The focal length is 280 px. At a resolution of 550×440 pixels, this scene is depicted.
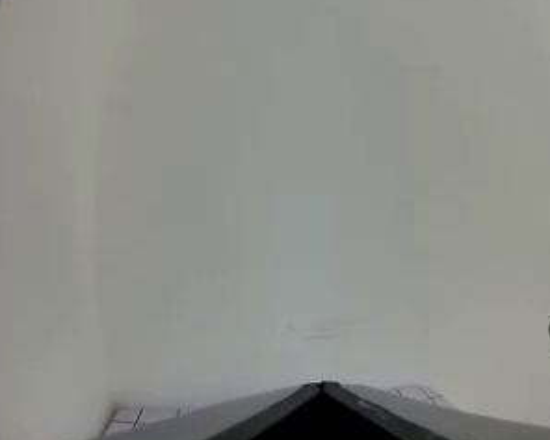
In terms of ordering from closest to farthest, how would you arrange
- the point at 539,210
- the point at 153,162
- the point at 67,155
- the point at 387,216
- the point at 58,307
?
the point at 58,307 → the point at 67,155 → the point at 153,162 → the point at 387,216 → the point at 539,210

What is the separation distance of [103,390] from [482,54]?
40.87 inches

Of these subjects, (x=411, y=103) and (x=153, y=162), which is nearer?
(x=153, y=162)

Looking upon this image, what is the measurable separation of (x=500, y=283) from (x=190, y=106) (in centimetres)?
72.6

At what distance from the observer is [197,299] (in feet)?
1.429

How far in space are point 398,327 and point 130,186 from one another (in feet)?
1.738

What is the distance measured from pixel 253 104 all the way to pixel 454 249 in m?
0.469

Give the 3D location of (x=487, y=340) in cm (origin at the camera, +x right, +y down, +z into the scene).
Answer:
(48.4, 27.1, 49.5)

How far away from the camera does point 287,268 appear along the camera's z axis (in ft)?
1.492

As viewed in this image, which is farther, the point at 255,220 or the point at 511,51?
the point at 511,51

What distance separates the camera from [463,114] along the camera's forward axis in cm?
51.1

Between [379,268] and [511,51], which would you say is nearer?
[379,268]

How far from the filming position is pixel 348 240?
469 mm

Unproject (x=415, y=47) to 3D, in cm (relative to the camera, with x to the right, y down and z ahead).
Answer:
(28.0, -37.0, 50.1)

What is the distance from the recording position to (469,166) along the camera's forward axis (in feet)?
1.664

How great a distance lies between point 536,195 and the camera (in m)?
0.534

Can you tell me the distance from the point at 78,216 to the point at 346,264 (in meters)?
0.423

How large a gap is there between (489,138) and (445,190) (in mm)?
193

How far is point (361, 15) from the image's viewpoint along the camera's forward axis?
0.487m

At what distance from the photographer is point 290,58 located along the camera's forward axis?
0.466 m

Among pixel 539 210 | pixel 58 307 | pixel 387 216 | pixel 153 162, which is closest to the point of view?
pixel 58 307

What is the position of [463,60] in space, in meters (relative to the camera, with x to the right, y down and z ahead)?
(0.414, -0.380, 0.518)

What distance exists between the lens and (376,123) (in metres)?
0.483
